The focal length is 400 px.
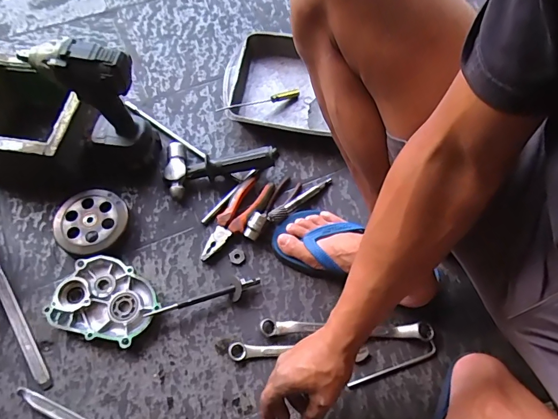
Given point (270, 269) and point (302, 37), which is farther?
point (270, 269)

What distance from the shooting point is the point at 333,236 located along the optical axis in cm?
61.6

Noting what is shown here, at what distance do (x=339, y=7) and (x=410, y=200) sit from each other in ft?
0.631

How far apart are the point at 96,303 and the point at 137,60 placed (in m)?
0.508

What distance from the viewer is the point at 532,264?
1.316ft

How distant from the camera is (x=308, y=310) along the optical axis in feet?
2.023

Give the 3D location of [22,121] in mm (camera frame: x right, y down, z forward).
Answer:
(-477, -164, 723)

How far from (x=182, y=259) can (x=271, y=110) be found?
1.122 feet

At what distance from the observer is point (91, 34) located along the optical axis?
86.2 cm

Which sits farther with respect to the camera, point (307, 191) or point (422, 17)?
point (307, 191)

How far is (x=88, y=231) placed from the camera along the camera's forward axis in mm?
616

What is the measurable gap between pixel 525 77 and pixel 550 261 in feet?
0.671

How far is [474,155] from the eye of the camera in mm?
333

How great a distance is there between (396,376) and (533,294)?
252 mm

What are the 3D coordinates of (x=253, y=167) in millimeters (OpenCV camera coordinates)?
(-45, -73, 685)

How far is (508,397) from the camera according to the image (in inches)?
18.59

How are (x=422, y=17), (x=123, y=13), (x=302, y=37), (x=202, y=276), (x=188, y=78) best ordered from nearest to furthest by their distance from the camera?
(x=422, y=17)
(x=302, y=37)
(x=202, y=276)
(x=188, y=78)
(x=123, y=13)

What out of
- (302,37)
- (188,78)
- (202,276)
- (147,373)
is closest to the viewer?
(302,37)

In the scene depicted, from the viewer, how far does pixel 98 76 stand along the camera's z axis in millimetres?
508

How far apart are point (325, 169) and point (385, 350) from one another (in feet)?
1.046

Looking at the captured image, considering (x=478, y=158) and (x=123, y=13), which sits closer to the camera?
(x=478, y=158)

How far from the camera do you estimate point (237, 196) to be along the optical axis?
0.675 metres

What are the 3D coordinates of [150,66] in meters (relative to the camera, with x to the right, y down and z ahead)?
(-0.270, -0.300, 0.819)
